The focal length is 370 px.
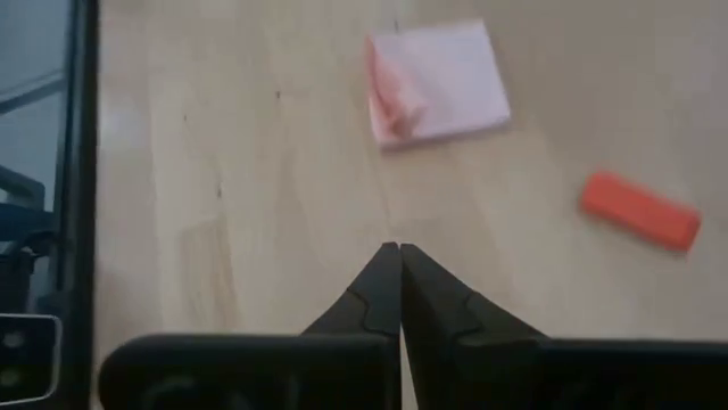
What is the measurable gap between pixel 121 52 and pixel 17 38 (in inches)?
4.71

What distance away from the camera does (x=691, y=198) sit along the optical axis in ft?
0.562

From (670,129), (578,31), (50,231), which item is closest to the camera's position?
(670,129)

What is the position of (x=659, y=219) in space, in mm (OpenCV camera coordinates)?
(135, 7, 166)

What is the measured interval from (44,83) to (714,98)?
455 mm

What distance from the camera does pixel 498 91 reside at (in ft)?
0.671

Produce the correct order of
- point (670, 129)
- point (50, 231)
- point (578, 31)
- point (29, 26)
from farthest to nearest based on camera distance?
point (29, 26) > point (50, 231) > point (578, 31) > point (670, 129)

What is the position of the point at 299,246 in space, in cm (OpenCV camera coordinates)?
(-3.4, 2.4, 20.5)

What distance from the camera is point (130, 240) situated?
0.763 ft

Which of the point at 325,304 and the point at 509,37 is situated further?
the point at 509,37

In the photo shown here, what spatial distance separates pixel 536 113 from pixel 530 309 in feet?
0.345

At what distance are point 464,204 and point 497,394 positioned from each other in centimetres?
15.6

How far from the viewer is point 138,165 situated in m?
0.253

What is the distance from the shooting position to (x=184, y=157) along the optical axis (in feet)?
0.806

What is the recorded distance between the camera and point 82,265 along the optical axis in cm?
23.1

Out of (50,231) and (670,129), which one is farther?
(50,231)

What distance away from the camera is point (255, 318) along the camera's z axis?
0.644 ft

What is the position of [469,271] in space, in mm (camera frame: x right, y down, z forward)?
(53, 33, 181)

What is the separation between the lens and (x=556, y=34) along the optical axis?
8.53 inches

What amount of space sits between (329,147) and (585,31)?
0.164m

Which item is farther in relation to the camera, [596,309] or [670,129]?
[670,129]

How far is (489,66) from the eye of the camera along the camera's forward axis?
21.1cm

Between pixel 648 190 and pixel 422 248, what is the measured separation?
4.41 inches
